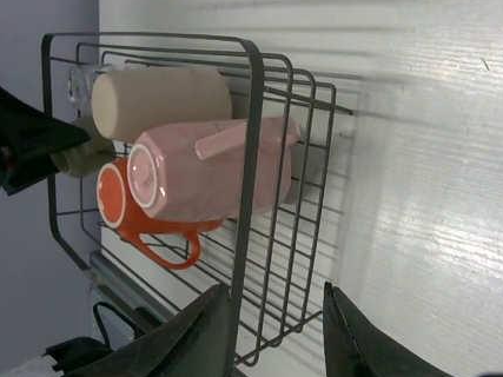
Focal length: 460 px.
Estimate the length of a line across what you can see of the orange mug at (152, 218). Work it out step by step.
Actual span ≈ 12.0 cm
Edge pixels: (96, 182), (200, 249)
Span in the image = sqrt((200 - 96)^2 + (249 - 182)^2) = 124 px
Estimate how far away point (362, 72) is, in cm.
34.8
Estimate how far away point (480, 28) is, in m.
0.280
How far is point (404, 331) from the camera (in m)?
0.351
